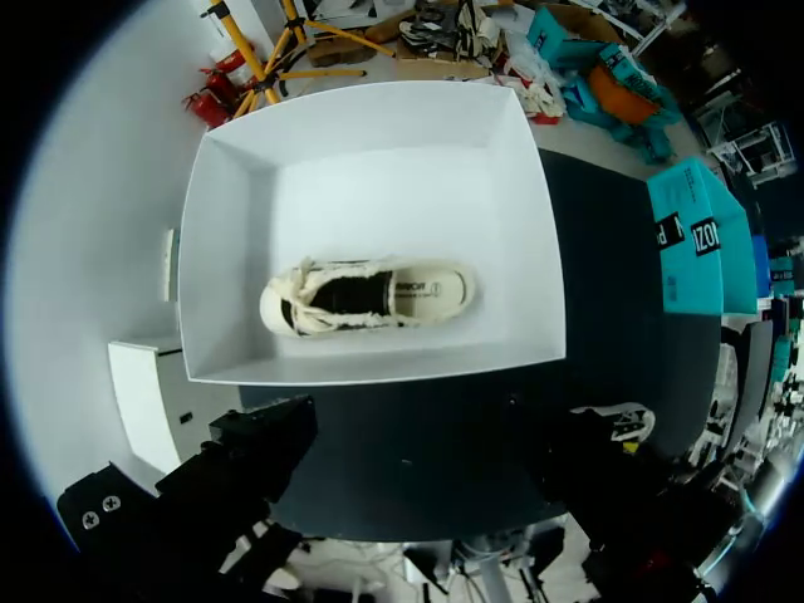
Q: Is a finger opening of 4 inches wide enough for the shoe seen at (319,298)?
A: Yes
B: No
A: A
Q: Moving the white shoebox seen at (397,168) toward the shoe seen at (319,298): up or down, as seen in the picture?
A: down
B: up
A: A
